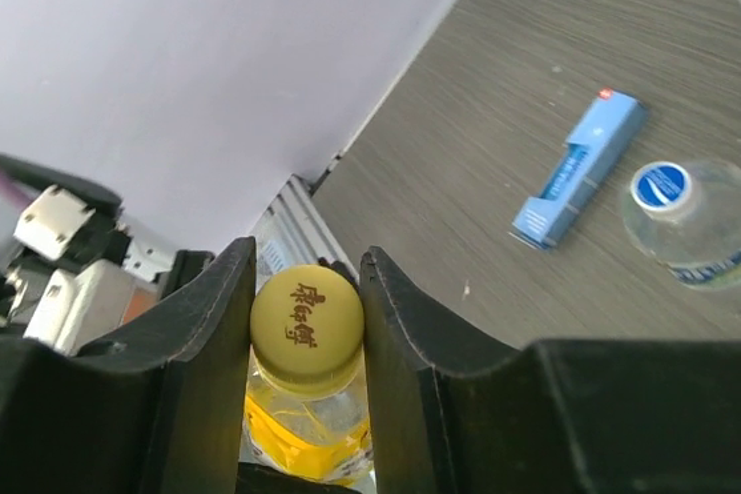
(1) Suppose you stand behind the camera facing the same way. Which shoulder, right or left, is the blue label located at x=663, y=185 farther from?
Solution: Left
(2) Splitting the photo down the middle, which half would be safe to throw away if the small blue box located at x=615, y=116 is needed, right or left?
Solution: Left
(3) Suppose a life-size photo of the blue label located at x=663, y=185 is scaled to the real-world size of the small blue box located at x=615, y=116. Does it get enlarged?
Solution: Yes
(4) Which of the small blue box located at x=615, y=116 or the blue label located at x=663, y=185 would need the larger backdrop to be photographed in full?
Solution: The small blue box
